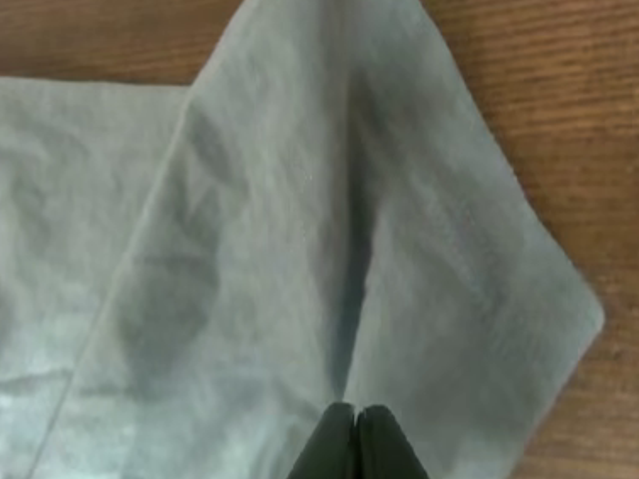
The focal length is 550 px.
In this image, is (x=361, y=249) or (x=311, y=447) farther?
(x=361, y=249)

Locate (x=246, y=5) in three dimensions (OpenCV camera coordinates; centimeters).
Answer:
(-1.8, -5.9, 14.0)

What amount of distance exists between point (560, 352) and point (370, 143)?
6.4 centimetres

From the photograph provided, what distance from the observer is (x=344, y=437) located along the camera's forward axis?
7.8 cm

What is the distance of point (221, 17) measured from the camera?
0.15 metres

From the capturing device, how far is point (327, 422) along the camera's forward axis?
0.276 feet

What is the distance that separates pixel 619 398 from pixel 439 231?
5.2cm

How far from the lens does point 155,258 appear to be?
14.5cm

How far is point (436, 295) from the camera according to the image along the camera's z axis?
12.5 centimetres

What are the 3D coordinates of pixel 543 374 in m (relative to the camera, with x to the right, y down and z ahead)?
(0.049, 0.030, 0.117)

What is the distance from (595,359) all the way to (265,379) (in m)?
0.08

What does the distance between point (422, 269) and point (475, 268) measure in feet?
0.04

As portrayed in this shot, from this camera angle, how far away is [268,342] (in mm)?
136

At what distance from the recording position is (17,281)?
16.1cm

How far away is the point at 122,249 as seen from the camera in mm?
151

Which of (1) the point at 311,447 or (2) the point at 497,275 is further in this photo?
(2) the point at 497,275

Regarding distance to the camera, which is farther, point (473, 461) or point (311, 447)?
point (473, 461)

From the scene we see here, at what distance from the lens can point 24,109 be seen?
0.544ft

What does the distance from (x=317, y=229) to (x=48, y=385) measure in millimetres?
88

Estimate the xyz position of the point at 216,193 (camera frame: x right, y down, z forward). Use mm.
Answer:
(-26, -12, 142)

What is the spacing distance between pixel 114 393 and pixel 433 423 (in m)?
0.08

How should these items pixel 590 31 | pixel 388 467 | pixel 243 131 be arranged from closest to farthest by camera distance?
pixel 388 467 < pixel 590 31 < pixel 243 131

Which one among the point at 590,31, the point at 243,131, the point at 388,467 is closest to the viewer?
the point at 388,467
